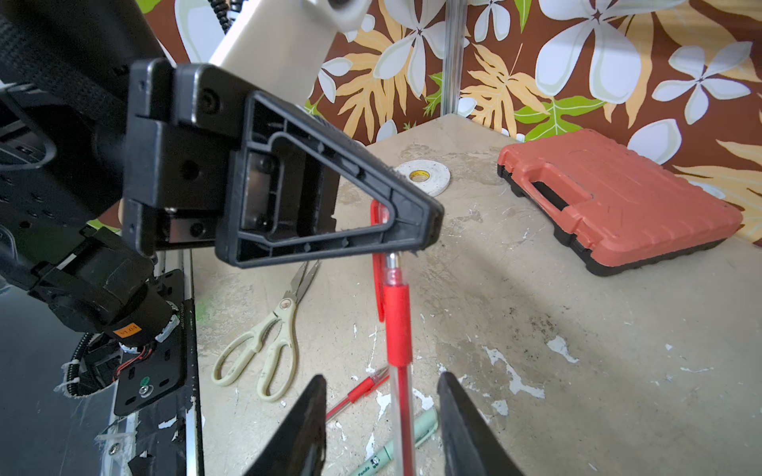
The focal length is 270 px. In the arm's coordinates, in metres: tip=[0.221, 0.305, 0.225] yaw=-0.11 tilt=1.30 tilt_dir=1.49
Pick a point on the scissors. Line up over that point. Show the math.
Scissors: pixel (284, 311)
Spot straight below the gripper: below the picture
Error right in the picture ≈ -0.150 m
Error up in the picture ≈ 0.171 m
Picture right, in the arm's axes = (cos(yaw), sin(yaw)) = (cos(-0.11), sin(-0.11)) = (0.994, -0.110)
Picture up, in the arm's axes = (-sin(yaw), cos(yaw)) = (0.110, 0.994)
Move = error right × picture right + error up × picture up = -0.150 × (0.994, -0.110) + 0.171 × (0.110, 0.994) = (-0.130, 0.186) m
Goal = tip + move = (0.221, 0.305) + (-0.130, 0.186) = (0.091, 0.491) m
Length of the move = √((-0.130)² + 0.186²) = 0.227 m
Lined up before the move (within 0.02 m)? 0.227 ≥ 0.02, so no
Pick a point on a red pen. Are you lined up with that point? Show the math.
Red pen: pixel (379, 377)
Spot straight below the gripper: below the picture
Error right in the picture ≈ -0.020 m
Error up in the picture ≈ 0.085 m
Picture right, in the arm's axes = (cos(yaw), sin(yaw)) = (cos(-0.11), sin(-0.11)) = (0.994, -0.110)
Picture up, in the arm's axes = (-sin(yaw), cos(yaw)) = (0.110, 0.994)
Move = error right × picture right + error up × picture up = -0.020 × (0.994, -0.110) + 0.085 × (0.110, 0.994) = (-0.011, 0.087) m
Goal = tip + move = (0.221, 0.305) + (-0.011, 0.087) = (0.210, 0.392) m
Length of the move = √((-0.011)² + 0.087²) = 0.088 m
Lined up (within 0.02 m)? 0.088 ≥ 0.02, so no
